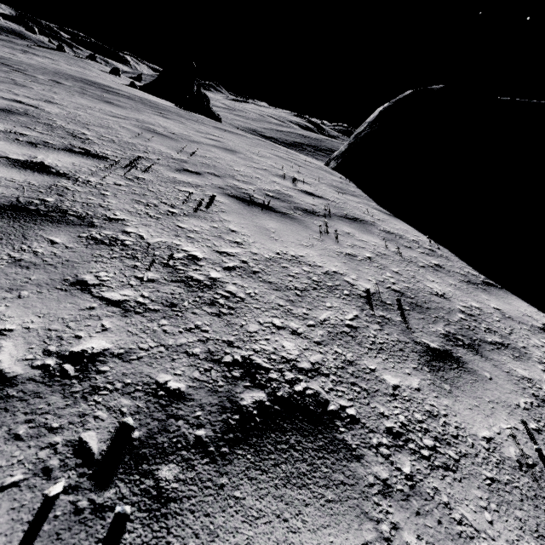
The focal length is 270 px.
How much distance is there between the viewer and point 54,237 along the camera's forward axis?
5.74ft

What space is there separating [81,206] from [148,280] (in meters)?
1.17

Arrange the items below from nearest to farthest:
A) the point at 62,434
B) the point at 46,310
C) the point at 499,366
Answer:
1. the point at 62,434
2. the point at 46,310
3. the point at 499,366

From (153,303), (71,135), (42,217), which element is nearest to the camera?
(153,303)

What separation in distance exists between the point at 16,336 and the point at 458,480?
1.92 m

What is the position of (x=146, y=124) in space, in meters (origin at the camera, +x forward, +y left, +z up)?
(6.90, 3.20, 3.74)

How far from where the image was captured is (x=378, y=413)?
1.32 meters

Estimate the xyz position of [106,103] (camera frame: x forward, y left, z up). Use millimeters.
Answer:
(8469, 5147, 5253)

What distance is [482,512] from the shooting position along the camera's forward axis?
1.07m

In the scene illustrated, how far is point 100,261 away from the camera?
1.67 meters

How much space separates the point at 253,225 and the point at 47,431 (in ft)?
8.01

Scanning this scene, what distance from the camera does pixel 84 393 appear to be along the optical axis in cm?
99

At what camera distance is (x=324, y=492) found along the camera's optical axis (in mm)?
959

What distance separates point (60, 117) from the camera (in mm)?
4973

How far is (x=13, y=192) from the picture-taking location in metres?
2.11

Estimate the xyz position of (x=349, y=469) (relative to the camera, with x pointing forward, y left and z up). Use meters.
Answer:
(1.05, -0.30, -0.76)

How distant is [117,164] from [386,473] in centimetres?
414

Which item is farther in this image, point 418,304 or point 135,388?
point 418,304

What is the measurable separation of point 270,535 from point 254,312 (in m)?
1.03

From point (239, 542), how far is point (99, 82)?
21787mm

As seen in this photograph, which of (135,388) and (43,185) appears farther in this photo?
(43,185)

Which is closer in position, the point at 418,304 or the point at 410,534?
the point at 410,534

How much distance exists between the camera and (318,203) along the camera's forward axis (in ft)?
16.1
